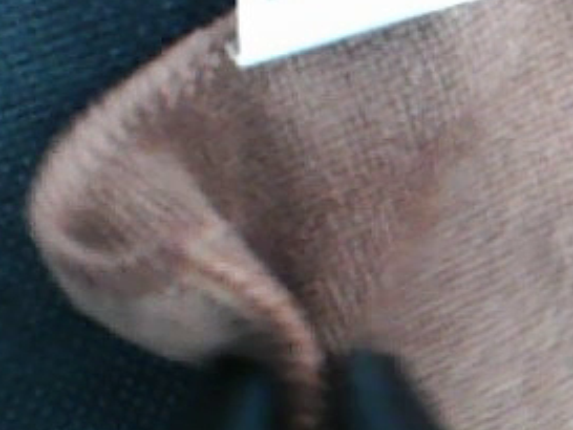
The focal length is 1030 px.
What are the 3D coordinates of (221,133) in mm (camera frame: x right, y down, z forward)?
(-7, -9, 114)

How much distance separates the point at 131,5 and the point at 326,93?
0.024 m

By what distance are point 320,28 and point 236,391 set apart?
0.039 meters

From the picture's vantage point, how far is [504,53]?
0.120 metres

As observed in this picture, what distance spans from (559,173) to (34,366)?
65 mm

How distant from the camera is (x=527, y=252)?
12.5cm

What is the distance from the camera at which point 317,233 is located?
0.118 m

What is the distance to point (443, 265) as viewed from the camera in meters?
0.123

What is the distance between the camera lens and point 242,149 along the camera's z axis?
0.115 metres

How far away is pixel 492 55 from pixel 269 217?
32mm

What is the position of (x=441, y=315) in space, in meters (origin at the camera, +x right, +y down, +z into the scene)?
(0.019, 0.012, 0.124)

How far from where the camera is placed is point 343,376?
112mm

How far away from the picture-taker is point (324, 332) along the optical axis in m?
0.120

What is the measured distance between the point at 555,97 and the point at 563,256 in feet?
0.064

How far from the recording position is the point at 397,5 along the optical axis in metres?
0.112

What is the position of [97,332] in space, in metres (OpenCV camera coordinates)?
(-0.021, 0.013, 0.119)

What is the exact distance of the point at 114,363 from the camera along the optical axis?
4.71 inches
